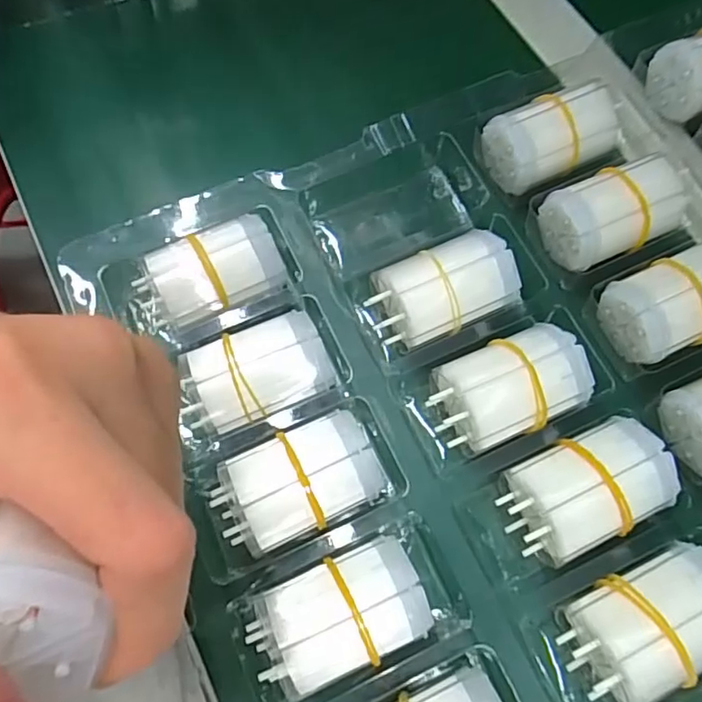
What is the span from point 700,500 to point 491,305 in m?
0.122

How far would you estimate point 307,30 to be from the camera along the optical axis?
396mm

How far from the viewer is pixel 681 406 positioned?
0.242 meters

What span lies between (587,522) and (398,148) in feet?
0.639

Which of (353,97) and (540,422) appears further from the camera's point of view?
(353,97)

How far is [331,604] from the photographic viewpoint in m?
0.209

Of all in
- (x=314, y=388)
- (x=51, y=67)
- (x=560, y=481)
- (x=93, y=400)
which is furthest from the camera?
(x=51, y=67)

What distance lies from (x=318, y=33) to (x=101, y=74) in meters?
0.144

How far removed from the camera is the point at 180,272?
0.837ft

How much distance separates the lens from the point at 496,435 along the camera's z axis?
0.782 feet

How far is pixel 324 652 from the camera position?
0.205m

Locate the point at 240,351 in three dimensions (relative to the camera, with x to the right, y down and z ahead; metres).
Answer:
(-0.046, 0.000, 0.246)

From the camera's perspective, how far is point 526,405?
0.237m

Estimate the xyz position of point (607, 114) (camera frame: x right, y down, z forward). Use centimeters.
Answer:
(12.5, -11.5, 28.6)

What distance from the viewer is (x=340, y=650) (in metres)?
0.205

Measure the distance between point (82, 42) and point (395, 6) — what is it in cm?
20.3

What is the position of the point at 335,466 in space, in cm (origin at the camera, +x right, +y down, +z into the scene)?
(-0.6, 4.5, 22.7)

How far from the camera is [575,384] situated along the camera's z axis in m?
0.241

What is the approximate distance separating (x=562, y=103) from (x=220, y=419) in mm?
218

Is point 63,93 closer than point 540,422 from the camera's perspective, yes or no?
No

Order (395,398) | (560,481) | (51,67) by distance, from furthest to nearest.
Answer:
(51,67) → (395,398) → (560,481)

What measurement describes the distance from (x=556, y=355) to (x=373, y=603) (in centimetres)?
12.1
